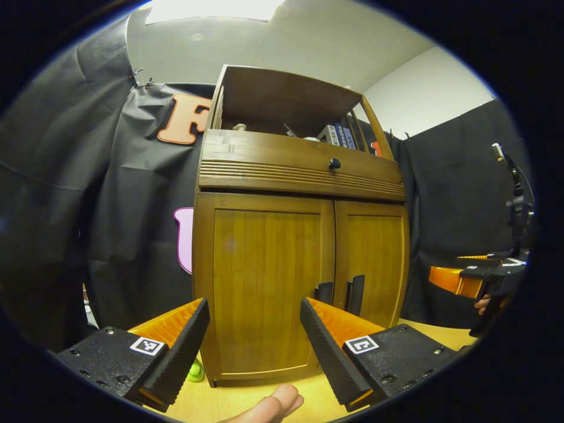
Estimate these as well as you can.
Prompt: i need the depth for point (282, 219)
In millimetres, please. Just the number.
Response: 340

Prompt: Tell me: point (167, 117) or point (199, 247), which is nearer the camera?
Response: point (199, 247)

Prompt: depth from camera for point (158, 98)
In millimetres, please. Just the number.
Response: 570

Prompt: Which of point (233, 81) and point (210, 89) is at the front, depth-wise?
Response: point (233, 81)

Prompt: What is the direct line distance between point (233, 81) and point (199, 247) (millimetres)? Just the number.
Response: 652

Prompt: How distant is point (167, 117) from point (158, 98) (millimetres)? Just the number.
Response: 162

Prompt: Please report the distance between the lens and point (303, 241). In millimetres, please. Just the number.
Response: 346

